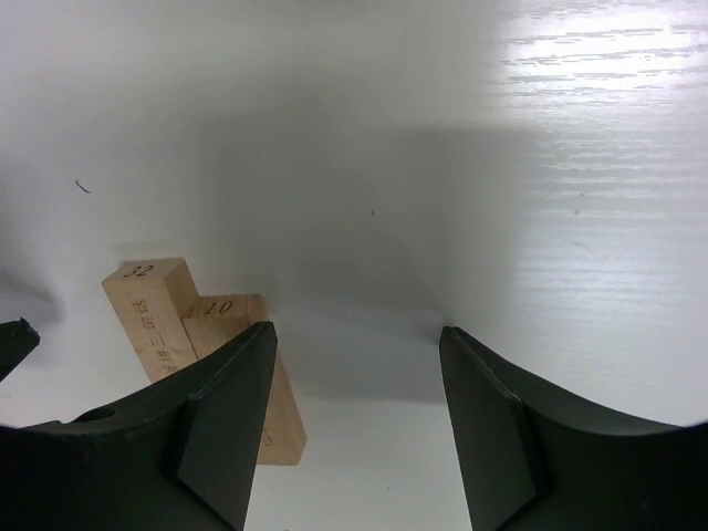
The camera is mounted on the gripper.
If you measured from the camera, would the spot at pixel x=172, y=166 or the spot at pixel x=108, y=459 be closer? the spot at pixel x=108, y=459
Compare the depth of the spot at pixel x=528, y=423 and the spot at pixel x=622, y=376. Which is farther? the spot at pixel x=622, y=376
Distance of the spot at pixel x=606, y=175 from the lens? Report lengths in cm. 11.8 cm
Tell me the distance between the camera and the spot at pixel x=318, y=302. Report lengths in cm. 15.4 cm
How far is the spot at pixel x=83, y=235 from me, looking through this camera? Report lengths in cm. 15.6 cm
